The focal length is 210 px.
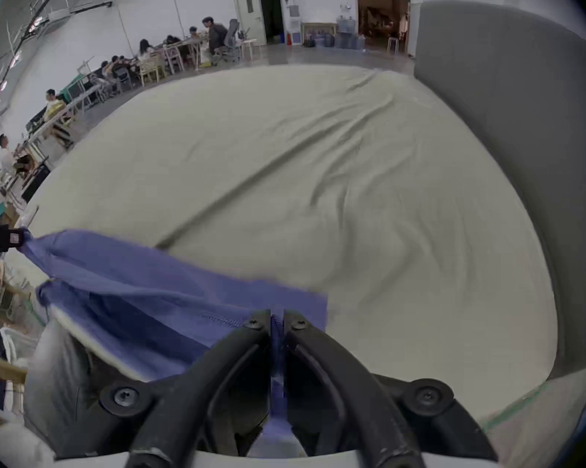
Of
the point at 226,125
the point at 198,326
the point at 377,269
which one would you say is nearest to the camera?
the point at 198,326

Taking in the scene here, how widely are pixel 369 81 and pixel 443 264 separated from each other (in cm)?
86.8

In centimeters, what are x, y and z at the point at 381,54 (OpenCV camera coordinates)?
(247.1, -463.4, 383.4)

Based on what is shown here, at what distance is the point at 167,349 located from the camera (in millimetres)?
155

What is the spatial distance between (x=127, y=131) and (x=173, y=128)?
32.1cm

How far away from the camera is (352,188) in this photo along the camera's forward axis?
1.206ft

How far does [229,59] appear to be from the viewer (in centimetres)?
356.1

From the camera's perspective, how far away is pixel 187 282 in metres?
0.263

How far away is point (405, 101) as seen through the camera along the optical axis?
61.4 centimetres

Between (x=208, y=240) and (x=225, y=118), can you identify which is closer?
(x=208, y=240)

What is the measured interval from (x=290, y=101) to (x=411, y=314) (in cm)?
68.0

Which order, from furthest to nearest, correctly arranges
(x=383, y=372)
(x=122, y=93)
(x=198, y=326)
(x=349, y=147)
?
(x=122, y=93), (x=349, y=147), (x=383, y=372), (x=198, y=326)

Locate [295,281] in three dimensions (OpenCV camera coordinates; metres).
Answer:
(0.004, 0.064, 0.276)

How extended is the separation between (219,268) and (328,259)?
157mm

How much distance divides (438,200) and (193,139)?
620 mm

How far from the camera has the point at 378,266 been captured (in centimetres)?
28.4

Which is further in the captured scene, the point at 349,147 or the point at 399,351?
the point at 349,147

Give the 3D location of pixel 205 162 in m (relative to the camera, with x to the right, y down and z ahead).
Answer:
(-0.200, -0.163, 0.434)

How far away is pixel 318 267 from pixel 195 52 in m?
6.177

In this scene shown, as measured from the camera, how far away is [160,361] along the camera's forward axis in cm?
14.7

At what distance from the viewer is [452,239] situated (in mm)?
299

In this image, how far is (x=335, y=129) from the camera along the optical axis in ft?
1.596

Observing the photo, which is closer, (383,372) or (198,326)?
(198,326)
